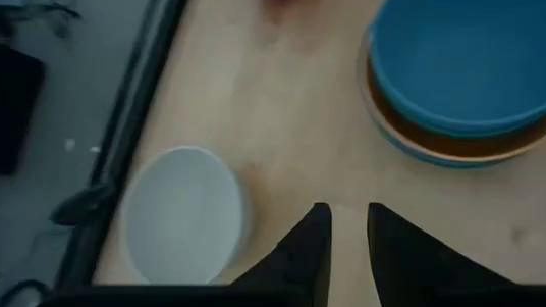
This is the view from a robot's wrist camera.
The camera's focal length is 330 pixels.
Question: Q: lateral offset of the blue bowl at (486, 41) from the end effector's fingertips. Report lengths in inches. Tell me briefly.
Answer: I'd say 4.5in to the right.

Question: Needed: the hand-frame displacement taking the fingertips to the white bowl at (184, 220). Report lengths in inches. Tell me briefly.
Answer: Estimate: 7.3in to the left, 6.2in down and 10.6in forward.

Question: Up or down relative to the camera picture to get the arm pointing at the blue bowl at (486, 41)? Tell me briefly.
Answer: Go up.

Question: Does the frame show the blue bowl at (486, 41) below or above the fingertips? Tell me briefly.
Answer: In the frame, the blue bowl at (486, 41) is above the fingertips.

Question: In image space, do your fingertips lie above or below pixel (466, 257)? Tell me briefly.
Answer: In the picture, the fingertips are above pixel (466, 257).

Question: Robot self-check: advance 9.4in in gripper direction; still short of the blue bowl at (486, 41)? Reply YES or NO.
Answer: NO

